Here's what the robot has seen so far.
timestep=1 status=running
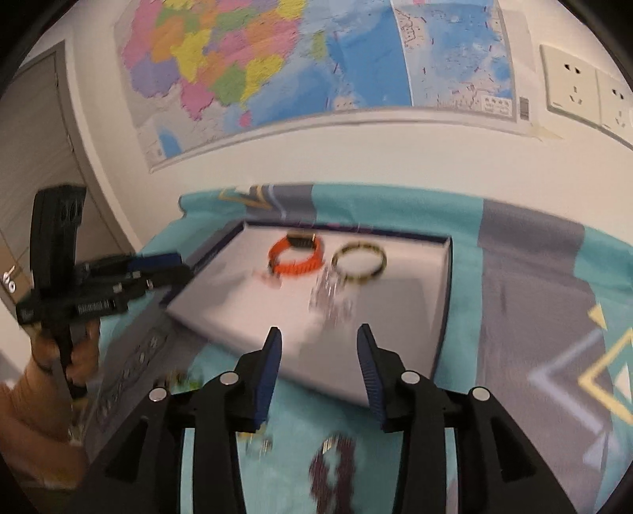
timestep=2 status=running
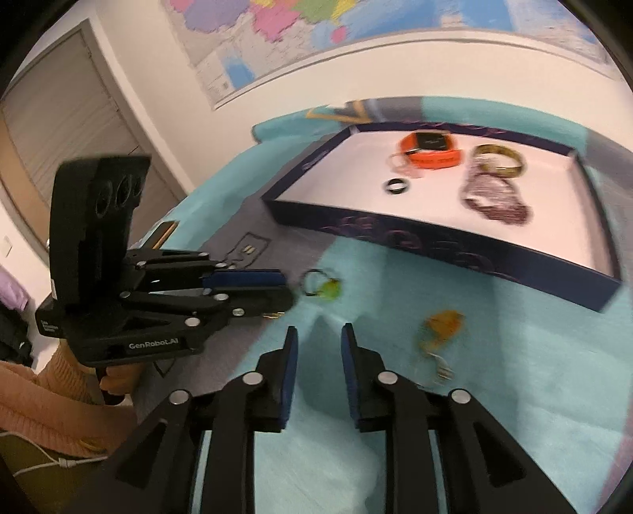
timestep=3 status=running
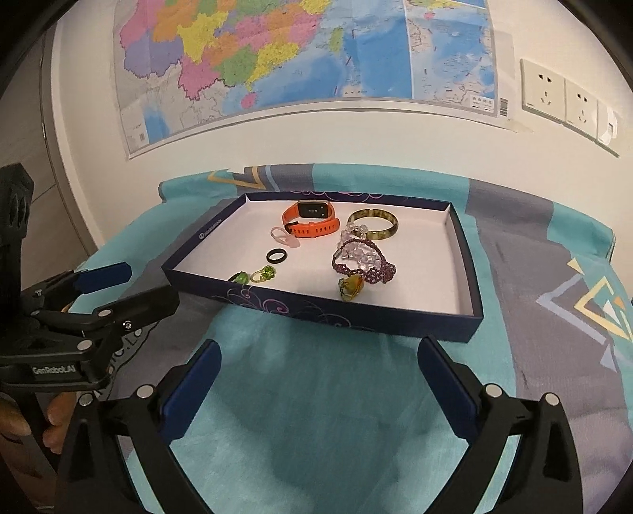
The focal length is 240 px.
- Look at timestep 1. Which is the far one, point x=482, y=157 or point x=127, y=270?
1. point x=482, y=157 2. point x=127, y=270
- 1
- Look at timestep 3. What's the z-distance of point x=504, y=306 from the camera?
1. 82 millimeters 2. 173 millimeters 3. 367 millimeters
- 2
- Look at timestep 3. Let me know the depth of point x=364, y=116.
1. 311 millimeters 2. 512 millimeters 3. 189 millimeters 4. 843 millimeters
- 1
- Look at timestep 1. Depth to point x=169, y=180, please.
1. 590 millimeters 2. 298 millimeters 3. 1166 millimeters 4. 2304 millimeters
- 1
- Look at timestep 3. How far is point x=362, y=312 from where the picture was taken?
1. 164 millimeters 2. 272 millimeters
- 1
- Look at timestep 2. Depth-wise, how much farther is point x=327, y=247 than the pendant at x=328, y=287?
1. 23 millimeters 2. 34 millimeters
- 2
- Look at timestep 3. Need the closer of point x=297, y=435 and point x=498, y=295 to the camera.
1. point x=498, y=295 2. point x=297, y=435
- 2
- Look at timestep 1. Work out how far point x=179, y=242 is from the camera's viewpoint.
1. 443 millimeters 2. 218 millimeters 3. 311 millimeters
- 1
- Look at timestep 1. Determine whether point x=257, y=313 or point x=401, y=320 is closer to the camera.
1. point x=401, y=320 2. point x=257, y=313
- 1
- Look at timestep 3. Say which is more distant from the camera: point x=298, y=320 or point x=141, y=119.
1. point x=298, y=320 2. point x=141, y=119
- 2
